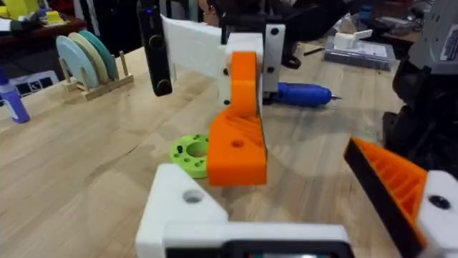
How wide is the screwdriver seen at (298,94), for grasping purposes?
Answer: 1.8 in.
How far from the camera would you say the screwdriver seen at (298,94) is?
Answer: 21.6 in.
